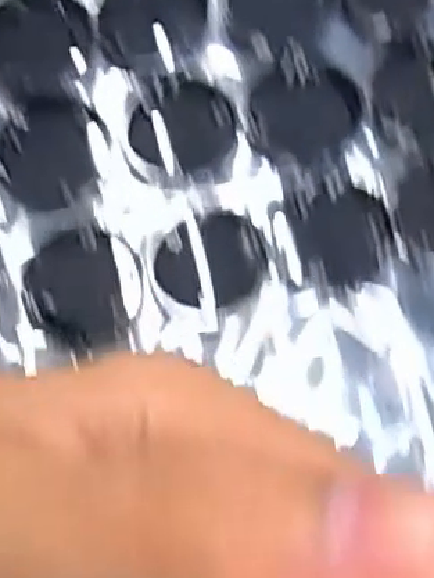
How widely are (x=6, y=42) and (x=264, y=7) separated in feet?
0.229

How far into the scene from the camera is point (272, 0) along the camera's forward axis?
0.228m

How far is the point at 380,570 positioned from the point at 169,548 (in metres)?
0.022

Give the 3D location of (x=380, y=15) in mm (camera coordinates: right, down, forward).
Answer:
(44, -73, 230)

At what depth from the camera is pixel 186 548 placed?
95mm

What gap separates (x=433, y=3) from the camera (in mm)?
232

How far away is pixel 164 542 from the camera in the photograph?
95 millimetres

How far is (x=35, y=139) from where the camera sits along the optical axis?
0.221m

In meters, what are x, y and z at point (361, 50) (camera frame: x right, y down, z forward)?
(0.038, -0.064, 0.230)

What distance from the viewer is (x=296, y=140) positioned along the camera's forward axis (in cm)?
22.6

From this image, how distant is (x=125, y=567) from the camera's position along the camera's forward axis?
0.096 meters

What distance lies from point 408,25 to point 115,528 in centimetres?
17.6

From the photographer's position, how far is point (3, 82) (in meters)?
0.222

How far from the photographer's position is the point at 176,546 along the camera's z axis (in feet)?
0.312

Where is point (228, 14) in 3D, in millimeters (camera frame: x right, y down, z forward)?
(3, -74, 227)
